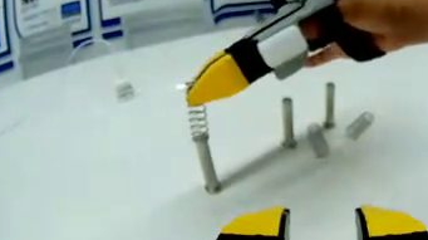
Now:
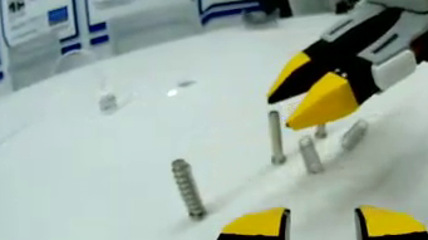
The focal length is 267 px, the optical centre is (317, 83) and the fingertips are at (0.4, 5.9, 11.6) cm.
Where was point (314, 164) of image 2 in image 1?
[322, 149]
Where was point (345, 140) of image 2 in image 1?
[351, 130]
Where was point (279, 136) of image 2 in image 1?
[290, 121]
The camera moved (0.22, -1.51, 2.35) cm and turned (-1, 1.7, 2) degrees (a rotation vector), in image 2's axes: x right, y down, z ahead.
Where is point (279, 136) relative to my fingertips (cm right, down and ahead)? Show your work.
In image 1: (290, 121)
Lens distortion: small
Corrected for the turn = (290, 121) rotated by (1, -1.7, -2) degrees = (283, 117)
Shift in y = 117 − 136 = -19 px
Pixels from centre = 117 − 83 = 34 px
Depth = (focal length × move down − pixels from centre × move ahead) / shift = (267 × (-1.51) − 34 × 2.35) / (-19) = (-403.17 − 79.9) / (-19) = -483.07 / (-19) = 25.4 cm
Right of the camera = (x − centre x) × depth / focal length = (279 − 317) × 25.4 / 267 = -3.6 cm
Down from the camera = (y − centre y) × depth / focal length = (136 − 83) × 25.4 / 267 = 5.0 cm
From the fingertips = (right, down, depth) − fingertips = (-3.6, 5.0, 25.4) − (0.4, 5.9, 11.6) = (-4.0, -0.9, 13.8) cm
Between the fingers? no
